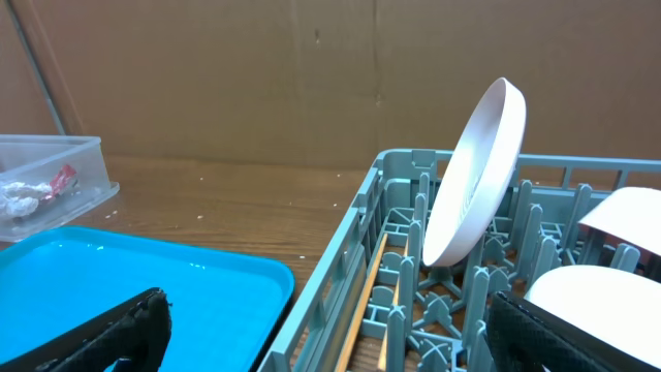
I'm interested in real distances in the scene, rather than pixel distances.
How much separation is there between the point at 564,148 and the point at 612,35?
161 mm

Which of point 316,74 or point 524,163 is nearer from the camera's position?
point 524,163

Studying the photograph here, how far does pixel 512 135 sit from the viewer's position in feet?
0.763

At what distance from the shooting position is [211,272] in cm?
39.7

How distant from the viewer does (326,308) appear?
0.249 meters

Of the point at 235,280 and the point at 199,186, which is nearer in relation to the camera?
the point at 235,280

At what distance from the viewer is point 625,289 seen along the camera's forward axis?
0.676 feet

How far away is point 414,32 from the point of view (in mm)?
516

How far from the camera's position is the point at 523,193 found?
0.358 metres

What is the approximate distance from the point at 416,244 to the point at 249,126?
48.9 cm

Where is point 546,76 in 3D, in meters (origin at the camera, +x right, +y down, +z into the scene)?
(0.322, -0.158, 0.487)

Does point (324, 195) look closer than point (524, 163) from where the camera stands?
No

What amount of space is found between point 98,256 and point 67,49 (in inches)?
23.70

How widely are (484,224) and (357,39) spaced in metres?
0.412

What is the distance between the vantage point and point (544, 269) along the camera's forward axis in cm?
26.3

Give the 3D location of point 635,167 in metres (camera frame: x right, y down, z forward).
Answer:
(0.323, -0.017, 0.348)

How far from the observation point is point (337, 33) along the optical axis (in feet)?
1.813

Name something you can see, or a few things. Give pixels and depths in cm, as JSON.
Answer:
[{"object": "dish rack", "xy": [355, 223], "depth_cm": 30.2}]
